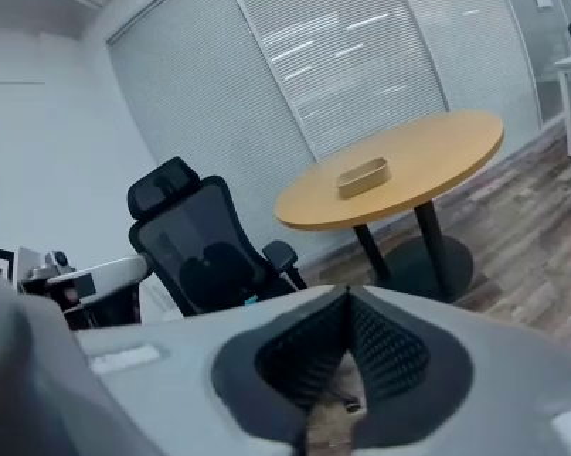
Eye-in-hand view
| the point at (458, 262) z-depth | 37.8 in. |
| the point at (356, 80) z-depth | 47.0 in. |
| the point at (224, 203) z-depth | 41.7 in. |
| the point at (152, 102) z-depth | 55.3 in. |
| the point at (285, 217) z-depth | 29.9 in. |
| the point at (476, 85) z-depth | 40.7 in. |
